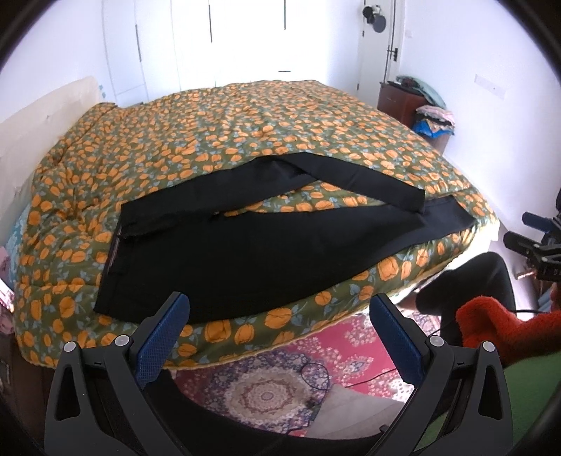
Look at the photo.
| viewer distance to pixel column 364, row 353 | 66 centimetres |
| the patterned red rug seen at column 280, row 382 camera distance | 61 centimetres |
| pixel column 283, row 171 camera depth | 56 centimetres |
